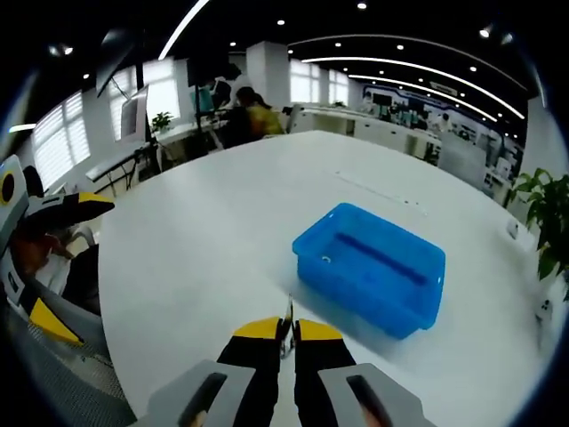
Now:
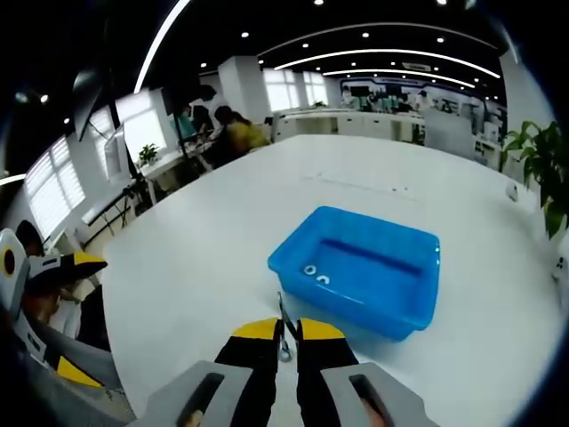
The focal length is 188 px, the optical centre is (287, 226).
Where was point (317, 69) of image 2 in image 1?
[344, 70]
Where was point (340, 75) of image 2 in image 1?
[366, 80]
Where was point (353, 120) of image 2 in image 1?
[370, 127]
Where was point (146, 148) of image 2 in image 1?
[160, 115]
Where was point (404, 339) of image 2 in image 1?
[405, 337]
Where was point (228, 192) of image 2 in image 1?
[245, 172]
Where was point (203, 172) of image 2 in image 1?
[213, 149]
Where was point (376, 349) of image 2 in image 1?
[379, 344]
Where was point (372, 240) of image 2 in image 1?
[386, 243]
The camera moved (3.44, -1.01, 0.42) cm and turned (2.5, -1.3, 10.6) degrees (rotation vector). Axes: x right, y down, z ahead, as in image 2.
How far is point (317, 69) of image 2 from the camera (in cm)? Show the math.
Same point in image 1: (344, 70)
Lens distortion: too large to triangulate
Estimated depth: about 440.7 cm
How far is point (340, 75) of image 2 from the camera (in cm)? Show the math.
Same point in image 1: (366, 80)
Lens distortion: too large to triangulate
Estimated depth: about 435.7 cm
